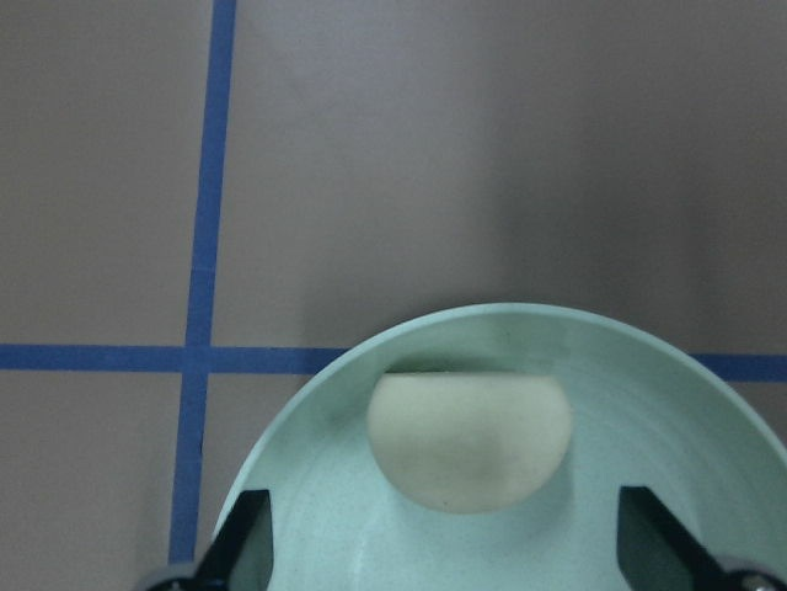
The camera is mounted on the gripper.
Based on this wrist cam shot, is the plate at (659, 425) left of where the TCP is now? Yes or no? no
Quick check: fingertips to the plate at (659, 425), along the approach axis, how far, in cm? 3.9
